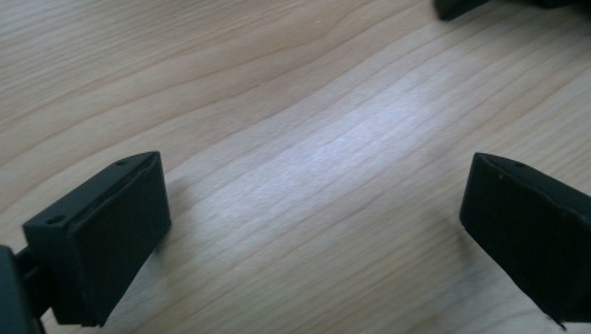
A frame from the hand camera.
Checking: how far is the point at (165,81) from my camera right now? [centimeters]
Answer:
11.6
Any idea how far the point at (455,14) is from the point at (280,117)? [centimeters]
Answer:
9.2
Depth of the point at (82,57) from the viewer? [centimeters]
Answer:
11.8
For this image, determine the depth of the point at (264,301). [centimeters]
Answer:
9.3
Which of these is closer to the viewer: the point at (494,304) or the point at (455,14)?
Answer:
point at (494,304)
